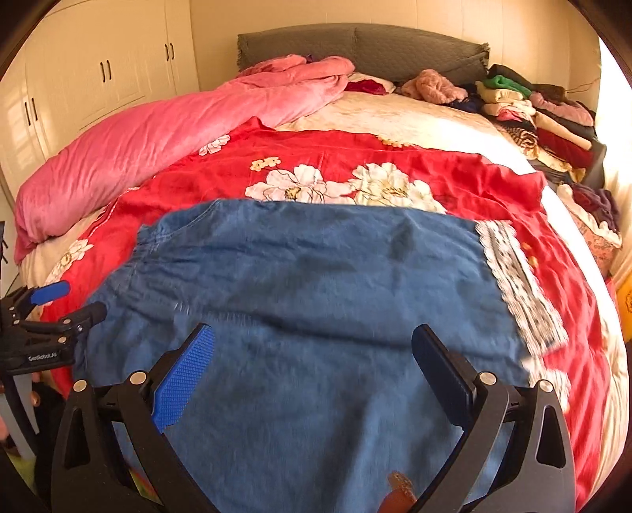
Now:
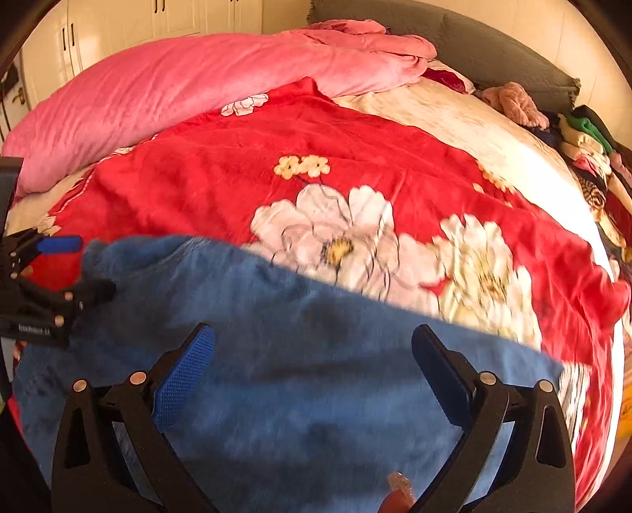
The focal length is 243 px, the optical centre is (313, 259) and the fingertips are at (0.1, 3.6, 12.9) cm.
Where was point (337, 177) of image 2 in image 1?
[285, 164]
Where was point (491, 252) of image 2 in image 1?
[391, 178]
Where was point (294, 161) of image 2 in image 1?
[260, 162]
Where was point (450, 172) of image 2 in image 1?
[358, 147]
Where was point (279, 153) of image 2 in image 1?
[251, 161]
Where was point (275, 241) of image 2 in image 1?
[260, 196]
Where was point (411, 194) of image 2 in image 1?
[329, 162]
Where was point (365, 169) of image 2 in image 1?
[300, 157]
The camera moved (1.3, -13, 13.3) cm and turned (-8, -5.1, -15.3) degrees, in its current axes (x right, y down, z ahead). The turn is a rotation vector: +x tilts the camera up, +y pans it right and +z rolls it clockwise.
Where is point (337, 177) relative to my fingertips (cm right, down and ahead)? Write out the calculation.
Same point in image 1: (285, 164)
Lens distortion: too large to triangulate
Depth by eye ≈ 20.6 cm
Right of the camera ≈ 2.1 cm
Down from the camera ≈ -7.3 cm
Offset = (right, down, depth) - fingertips = (2.1, -7.3, 20.6) - (0.1, 3.6, 12.9) = (2.0, -10.9, 7.7) cm
If I closed now, would that point be between the fingertips? no
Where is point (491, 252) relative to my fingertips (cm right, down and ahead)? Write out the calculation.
Same point in image 1: (391, 178)
Lens distortion: too large to triangulate
Depth by eye ≈ 18.9 cm
Right of the camera ≈ 17.1 cm
Down from the camera ≈ -0.6 cm
Offset = (right, down, depth) - fingertips = (17.1, -0.6, 18.9) - (0.1, 3.6, 12.9) = (17.0, -4.2, 6.0) cm
If I closed now, would that point be between the fingertips? no
